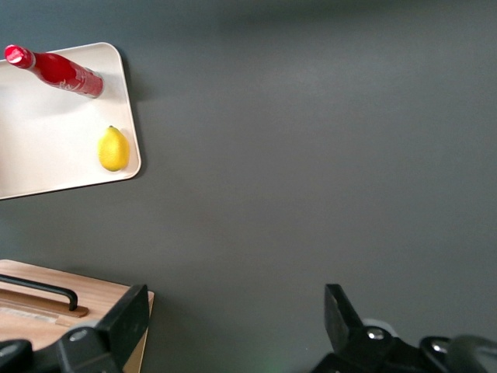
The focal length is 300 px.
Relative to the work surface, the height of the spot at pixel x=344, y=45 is 0.0 inches.
